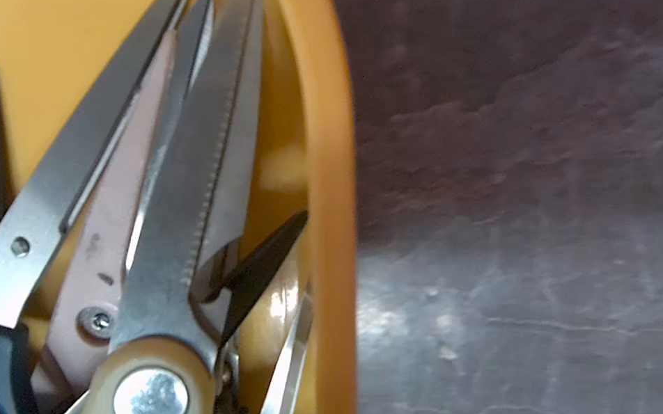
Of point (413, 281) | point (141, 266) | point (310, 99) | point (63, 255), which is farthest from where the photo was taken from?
point (413, 281)

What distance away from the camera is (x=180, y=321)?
9.8 centimetres

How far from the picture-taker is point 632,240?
5.75 inches

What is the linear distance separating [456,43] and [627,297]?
0.094 metres

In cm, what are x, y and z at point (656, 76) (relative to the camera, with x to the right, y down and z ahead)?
(9.4, -3.5, 13.4)

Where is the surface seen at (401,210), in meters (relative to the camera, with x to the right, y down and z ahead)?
(0.021, 0.001, 0.144)

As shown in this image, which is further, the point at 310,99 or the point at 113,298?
the point at 113,298

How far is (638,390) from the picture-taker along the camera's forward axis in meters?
0.159

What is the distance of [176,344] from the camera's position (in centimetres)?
9.7

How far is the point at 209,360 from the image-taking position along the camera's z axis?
9.8cm

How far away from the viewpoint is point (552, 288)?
150 mm

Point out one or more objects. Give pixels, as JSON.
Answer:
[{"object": "scissors", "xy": [178, 184]}]

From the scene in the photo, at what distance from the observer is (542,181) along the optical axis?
0.464ft

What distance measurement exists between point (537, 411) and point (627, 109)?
9.6 cm

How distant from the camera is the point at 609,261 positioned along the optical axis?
148 millimetres

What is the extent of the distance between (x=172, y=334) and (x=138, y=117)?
0.157 ft

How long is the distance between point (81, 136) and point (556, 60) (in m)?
0.129

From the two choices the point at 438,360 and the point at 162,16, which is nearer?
the point at 162,16
